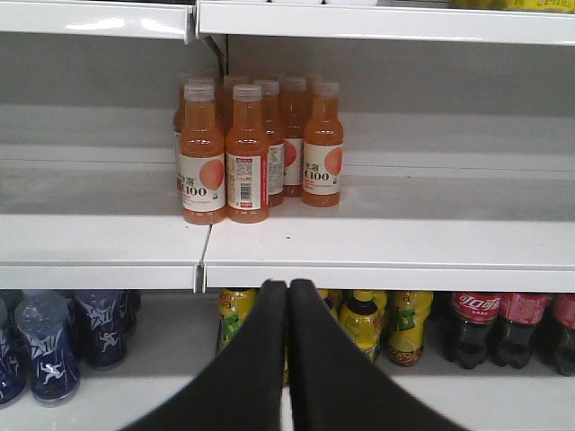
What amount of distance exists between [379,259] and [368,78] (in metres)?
0.38

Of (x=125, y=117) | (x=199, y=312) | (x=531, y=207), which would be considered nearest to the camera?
(x=531, y=207)

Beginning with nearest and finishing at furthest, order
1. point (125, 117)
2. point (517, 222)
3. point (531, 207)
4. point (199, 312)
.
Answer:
point (517, 222) < point (531, 207) < point (125, 117) < point (199, 312)

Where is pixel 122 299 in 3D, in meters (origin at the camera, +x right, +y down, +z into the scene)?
(-0.292, 0.176, 0.804)

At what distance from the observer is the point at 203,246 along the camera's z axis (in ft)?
1.96

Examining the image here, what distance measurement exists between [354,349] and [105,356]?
80.2cm

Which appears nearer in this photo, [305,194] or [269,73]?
[305,194]

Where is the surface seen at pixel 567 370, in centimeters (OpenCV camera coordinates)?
(50.5, 30.3, 80.1)

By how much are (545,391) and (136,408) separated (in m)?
0.69

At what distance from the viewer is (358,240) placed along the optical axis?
63.1 cm

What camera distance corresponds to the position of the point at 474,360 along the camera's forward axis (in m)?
0.80

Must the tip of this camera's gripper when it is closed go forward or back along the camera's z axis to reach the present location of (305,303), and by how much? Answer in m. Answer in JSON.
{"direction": "back", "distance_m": 0.020}

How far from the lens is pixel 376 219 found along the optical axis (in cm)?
69.4

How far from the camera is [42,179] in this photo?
31.32 inches

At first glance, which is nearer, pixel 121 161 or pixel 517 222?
pixel 517 222

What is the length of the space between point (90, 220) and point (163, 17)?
0.34 metres

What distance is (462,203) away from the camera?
30.14 inches

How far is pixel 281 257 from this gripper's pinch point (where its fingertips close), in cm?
46.1

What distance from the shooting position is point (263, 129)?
0.63m

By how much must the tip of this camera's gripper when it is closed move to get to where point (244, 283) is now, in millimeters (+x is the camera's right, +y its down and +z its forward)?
(-51, 73, 440)

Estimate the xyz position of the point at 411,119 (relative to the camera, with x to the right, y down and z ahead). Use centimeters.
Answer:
(23.9, -15.6, 84.8)

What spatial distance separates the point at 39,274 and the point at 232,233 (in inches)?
9.57

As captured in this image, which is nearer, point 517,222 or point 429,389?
point 517,222

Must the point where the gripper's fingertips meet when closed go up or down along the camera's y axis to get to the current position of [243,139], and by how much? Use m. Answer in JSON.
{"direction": "up", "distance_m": 0.117}

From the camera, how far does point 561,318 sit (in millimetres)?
777

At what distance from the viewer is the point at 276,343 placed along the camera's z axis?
8.5 centimetres

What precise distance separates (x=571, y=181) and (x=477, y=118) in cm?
23.4
